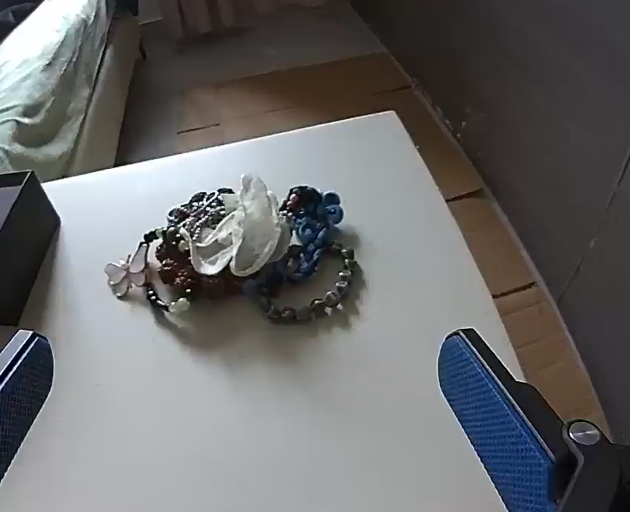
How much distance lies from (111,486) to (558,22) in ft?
2.464

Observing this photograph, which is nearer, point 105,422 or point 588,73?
point 105,422

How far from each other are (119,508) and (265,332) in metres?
0.139

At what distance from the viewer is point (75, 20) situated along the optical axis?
2.610 ft

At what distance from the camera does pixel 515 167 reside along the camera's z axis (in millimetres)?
813

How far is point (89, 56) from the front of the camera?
2.809 ft

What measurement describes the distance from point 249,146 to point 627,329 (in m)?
0.586

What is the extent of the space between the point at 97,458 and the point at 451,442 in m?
0.197

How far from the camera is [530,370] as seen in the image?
0.689 meters

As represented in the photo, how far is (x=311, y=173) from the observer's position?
0.366 meters

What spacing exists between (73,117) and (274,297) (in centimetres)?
67.6

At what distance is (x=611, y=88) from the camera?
49.1cm

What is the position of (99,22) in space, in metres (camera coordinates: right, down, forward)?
(-0.527, -0.579, 0.941)

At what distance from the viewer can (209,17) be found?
57.41 inches

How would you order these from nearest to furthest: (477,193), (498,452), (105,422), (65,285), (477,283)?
(498,452) → (105,422) → (477,283) → (65,285) → (477,193)

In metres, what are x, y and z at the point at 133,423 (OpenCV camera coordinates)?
(-0.103, 0.102, 0.243)

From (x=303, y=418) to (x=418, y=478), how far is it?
2.82 inches

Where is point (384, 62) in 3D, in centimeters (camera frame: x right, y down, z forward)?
(23.0, -59.0, 132.8)

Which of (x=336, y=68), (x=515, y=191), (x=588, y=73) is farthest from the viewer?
(x=336, y=68)

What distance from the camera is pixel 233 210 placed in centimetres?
31.5

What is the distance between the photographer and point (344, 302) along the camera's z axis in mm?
288

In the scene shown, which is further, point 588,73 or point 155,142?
point 155,142

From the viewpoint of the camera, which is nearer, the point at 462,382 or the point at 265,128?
the point at 462,382
